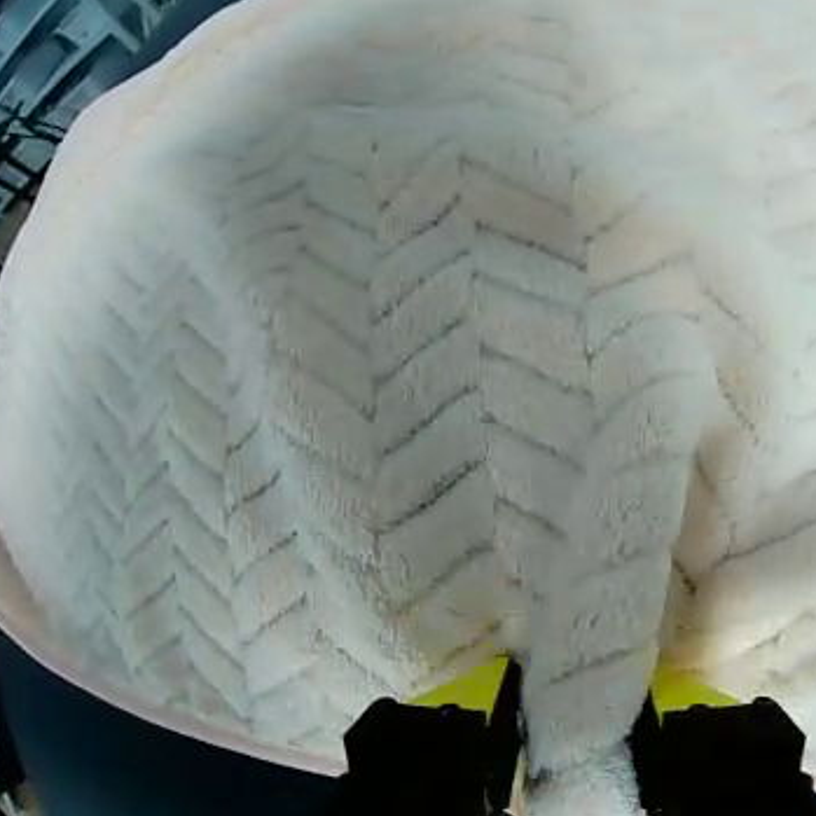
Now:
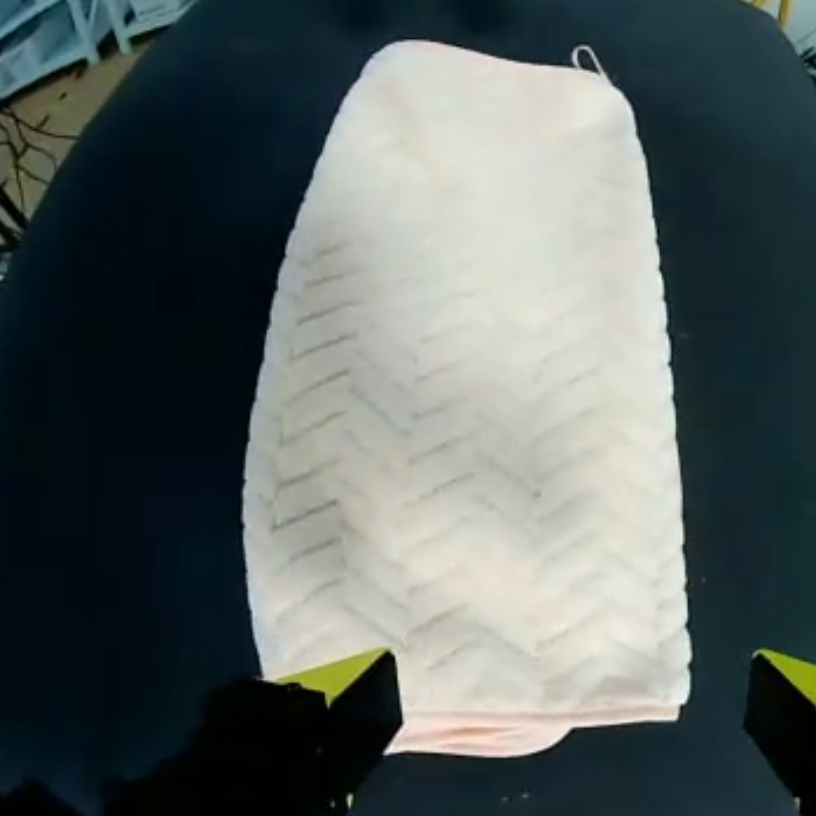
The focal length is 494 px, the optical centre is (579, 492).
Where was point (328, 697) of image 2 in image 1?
on the gripper
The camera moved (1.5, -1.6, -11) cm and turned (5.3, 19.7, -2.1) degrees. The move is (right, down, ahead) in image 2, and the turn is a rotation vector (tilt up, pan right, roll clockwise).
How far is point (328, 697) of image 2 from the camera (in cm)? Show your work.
Match in image 1: it moves with the camera, so can't triangulate
Depth by eye: about 7.4 cm
